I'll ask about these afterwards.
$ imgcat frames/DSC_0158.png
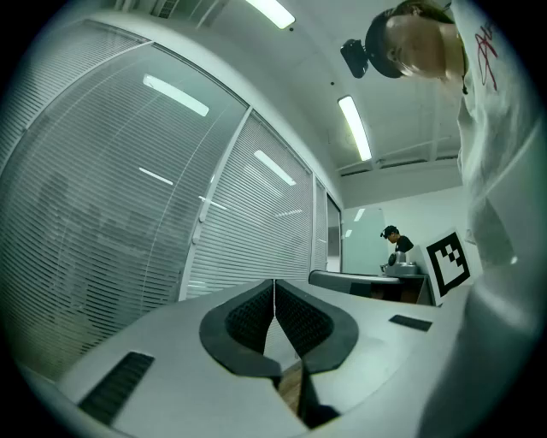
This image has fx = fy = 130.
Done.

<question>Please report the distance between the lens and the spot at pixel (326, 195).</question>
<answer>6.3ft.</answer>
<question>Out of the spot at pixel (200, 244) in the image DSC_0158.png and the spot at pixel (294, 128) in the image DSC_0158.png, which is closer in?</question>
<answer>The spot at pixel (200, 244) in the image DSC_0158.png, it seems.</answer>
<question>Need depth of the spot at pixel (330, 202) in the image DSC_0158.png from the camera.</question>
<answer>It's roughly 7.1ft from the lens.</answer>
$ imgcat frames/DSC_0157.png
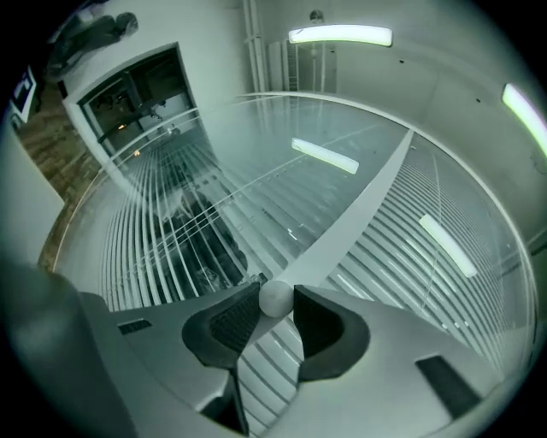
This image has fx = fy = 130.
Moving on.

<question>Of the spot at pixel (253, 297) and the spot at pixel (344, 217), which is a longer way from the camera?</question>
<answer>The spot at pixel (344, 217), it's more distant.</answer>
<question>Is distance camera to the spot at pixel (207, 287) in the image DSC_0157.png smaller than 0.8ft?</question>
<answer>Yes.</answer>
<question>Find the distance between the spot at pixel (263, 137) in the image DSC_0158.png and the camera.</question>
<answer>Looks like 3.5ft.</answer>
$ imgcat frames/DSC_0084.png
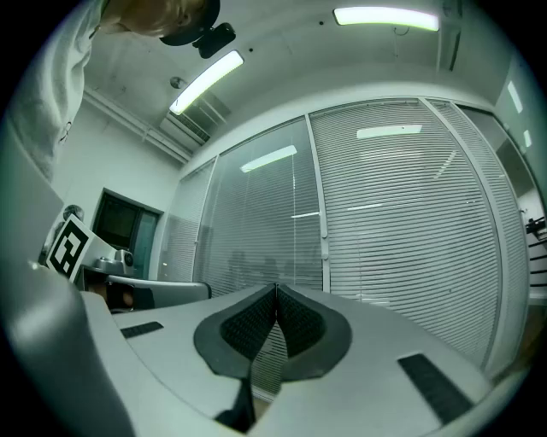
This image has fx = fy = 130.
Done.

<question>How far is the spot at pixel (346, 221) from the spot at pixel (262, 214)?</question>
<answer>roughly 1.7ft</answer>
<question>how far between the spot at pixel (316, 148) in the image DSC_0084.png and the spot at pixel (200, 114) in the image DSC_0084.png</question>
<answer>Close to 9.3ft.</answer>
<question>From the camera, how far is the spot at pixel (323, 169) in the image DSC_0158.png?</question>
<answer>Roughly 6.8ft.</answer>
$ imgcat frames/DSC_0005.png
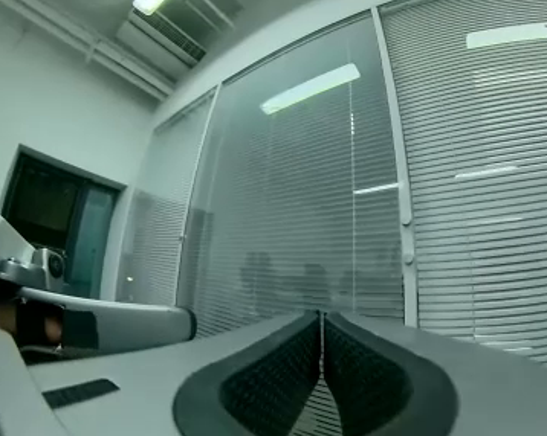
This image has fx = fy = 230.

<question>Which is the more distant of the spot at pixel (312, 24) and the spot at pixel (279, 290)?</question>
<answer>The spot at pixel (312, 24) is farther.</answer>
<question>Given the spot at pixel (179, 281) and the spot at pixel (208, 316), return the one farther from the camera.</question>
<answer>The spot at pixel (179, 281), by depth.</answer>
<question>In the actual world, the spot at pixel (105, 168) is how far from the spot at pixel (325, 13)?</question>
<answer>approx 8.6ft</answer>
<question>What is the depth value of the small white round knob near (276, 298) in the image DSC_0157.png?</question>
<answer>The depth is 0.3ft.</answer>
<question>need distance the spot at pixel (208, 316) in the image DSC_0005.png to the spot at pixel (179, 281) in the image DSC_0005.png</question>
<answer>I'd say 1.0ft.</answer>
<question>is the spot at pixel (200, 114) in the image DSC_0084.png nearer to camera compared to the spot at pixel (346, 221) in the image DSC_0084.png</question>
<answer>No.</answer>
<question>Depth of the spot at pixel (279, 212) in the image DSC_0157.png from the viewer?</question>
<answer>It's 0.7ft away.</answer>
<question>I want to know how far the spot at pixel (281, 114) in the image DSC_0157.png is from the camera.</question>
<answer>Maybe 1.8ft.</answer>
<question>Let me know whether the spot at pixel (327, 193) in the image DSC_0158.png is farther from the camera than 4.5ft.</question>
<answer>Yes.</answer>
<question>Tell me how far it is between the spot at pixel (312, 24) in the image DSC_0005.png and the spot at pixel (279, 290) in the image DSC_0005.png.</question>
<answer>The distance is about 4.8ft.</answer>
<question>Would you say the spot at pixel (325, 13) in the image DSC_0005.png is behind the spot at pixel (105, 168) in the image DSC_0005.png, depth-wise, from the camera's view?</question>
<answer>No.</answer>
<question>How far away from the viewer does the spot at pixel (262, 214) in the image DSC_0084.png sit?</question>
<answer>It's roughly 2.9ft from the lens.</answer>
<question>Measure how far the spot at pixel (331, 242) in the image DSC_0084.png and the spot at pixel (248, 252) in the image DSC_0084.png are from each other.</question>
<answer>approx 1.7ft</answer>
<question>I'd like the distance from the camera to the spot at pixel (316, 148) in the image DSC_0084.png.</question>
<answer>Estimated at 2.8ft.</answer>
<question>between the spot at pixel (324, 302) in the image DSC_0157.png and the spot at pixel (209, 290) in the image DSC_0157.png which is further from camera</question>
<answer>The spot at pixel (209, 290) in the image DSC_0157.png is deeper.</answer>
